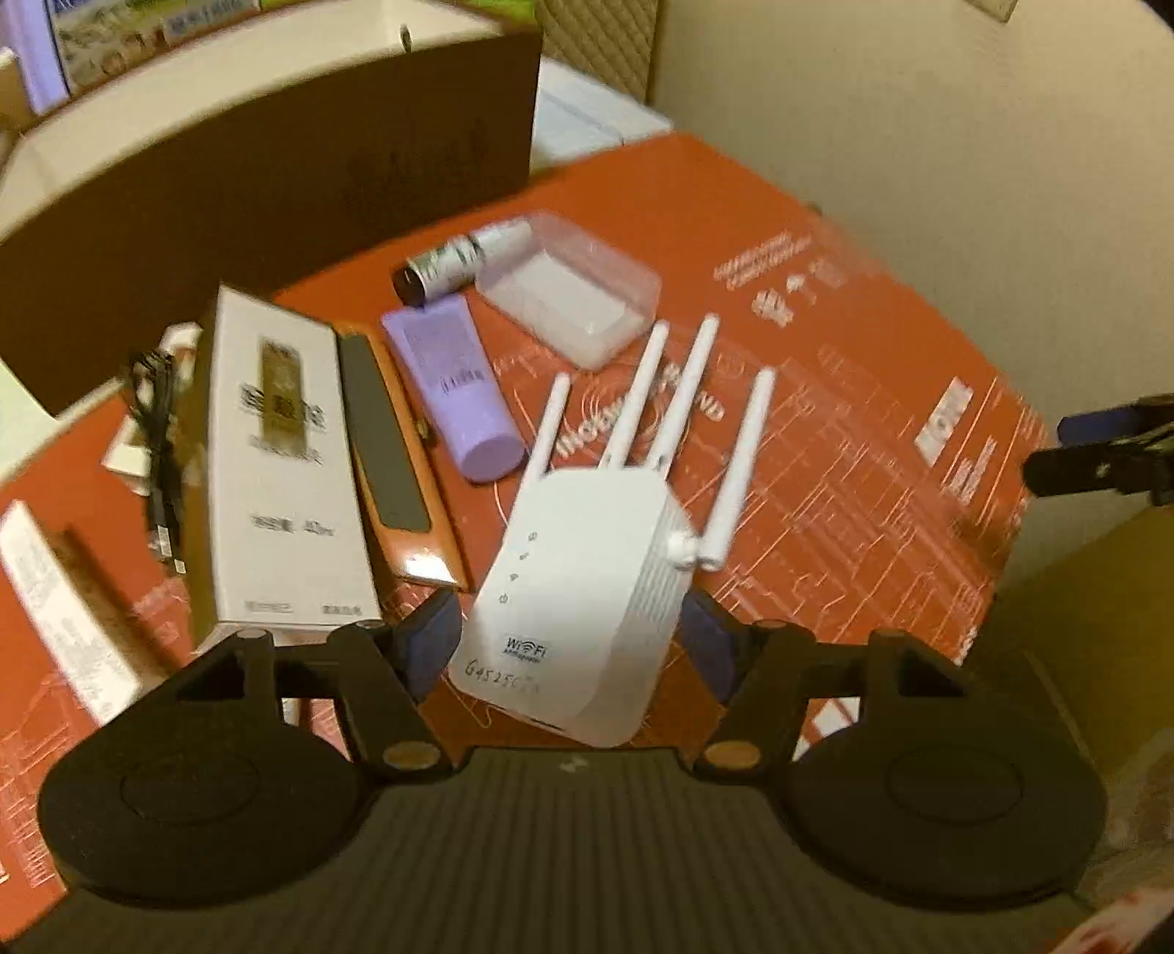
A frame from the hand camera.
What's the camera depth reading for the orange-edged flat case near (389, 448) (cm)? 21 cm.
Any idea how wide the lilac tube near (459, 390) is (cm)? 3 cm.
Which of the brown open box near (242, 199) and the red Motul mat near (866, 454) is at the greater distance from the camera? The red Motul mat.
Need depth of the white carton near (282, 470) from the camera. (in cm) 17 cm.
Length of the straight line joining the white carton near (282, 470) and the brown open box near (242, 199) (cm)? 15 cm.
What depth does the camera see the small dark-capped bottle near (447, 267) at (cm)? 27 cm.
